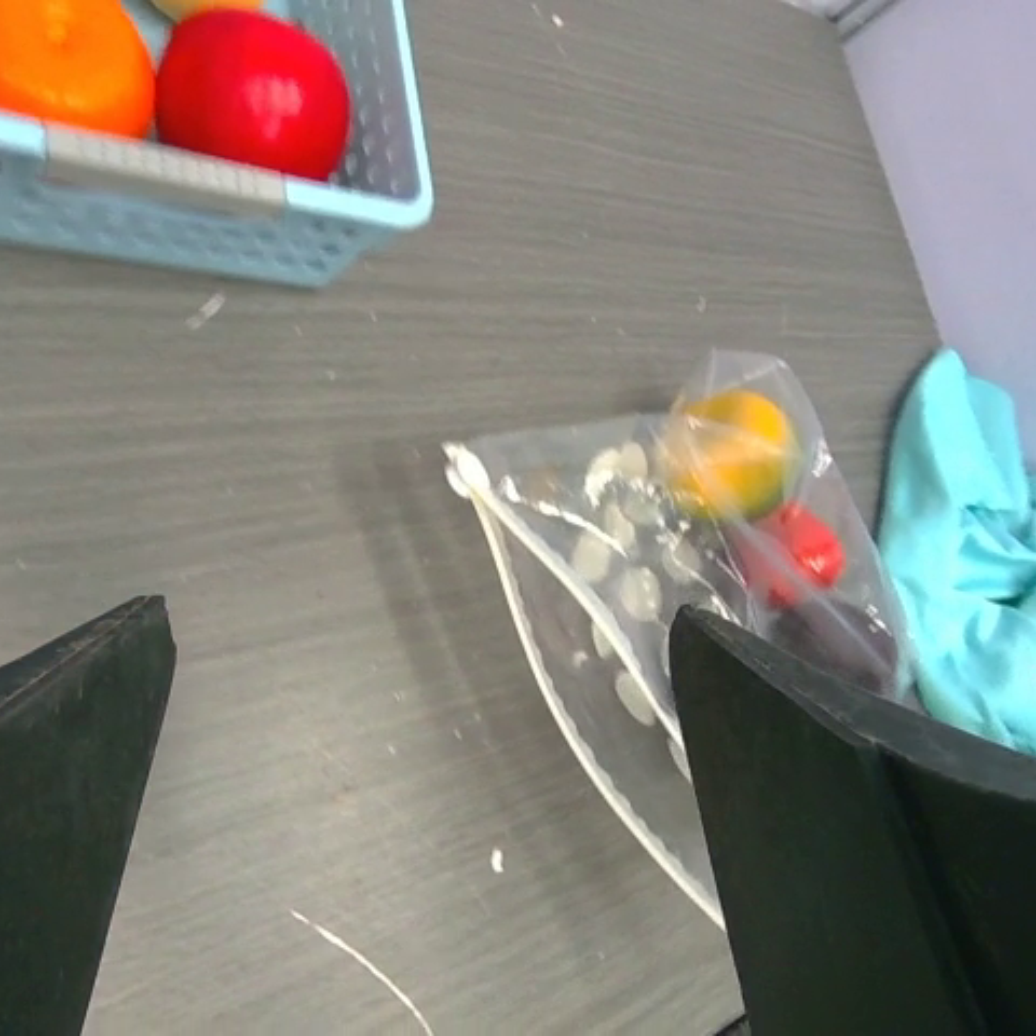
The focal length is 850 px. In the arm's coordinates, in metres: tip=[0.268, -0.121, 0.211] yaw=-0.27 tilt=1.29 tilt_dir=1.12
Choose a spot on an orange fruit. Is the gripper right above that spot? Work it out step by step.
Orange fruit: at (70, 63)
Spot straight below the gripper: (138, 729)
Gap right in the image ~ -0.068 m
Gap up in the image ~ 0.218 m
Image right, in the arm's axes = (cos(yaw), sin(yaw)) = (cos(-0.27), sin(-0.27)) = (0.964, -0.267)
Image up, in the arm's axes = (-sin(yaw), cos(yaw)) = (0.267, 0.964)
Move = gap right * image right + gap up * image up = -0.068 * (0.964, -0.267) + 0.218 * (0.267, 0.964) = (-0.007, 0.228) m
Target = tip + move = (0.268, -0.121) + (-0.007, 0.228) = (0.261, 0.107) m
Distance to move = sqrt((-0.007)**2 + 0.228**2) = 0.228 m
Lined up (within 0.02 m)? 0.228 >= 0.02, so no
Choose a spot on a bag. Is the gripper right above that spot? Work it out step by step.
Bag: at (713, 506)
Spot straight below the gripper: (138, 729)
Gap right in the image ~ 0.265 m
Gap up in the image ~ 0.126 m
Image right, in the arm's axes = (cos(yaw), sin(yaw)) = (cos(-0.27), sin(-0.27)) = (0.964, -0.267)
Image up, in the arm's axes = (-sin(yaw), cos(yaw)) = (0.267, 0.964)
Move = gap right * image right + gap up * image up = 0.265 * (0.964, -0.267) + 0.126 * (0.267, 0.964) = (0.289, 0.051) m
Target = tip + move = (0.268, -0.121) + (0.289, 0.051) = (0.557, -0.070) m
Distance to move = sqrt(0.289**2 + 0.051**2) = 0.293 m
Lined up (within 0.02 m)? 0.293 >= 0.02, so no
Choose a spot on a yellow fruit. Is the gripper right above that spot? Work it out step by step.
Yellow fruit: at (726, 452)
Spot straight below the gripper: (138, 729)
Gap right in the image ~ 0.252 m
Gap up in the image ~ 0.146 m
Image right, in the arm's axes = (cos(yaw), sin(yaw)) = (cos(-0.27), sin(-0.27)) = (0.964, -0.267)
Image up, in the arm's axes = (-sin(yaw), cos(yaw)) = (0.267, 0.964)
Move = gap right * image right + gap up * image up = 0.252 * (0.964, -0.267) + 0.146 * (0.267, 0.964) = (0.282, 0.073) m
Target = tip + move = (0.268, -0.121) + (0.282, 0.073) = (0.550, -0.048) m
Distance to move = sqrt(0.282**2 + 0.073**2) = 0.291 m
Lined up (within 0.02 m)? 0.291 >= 0.02, so no
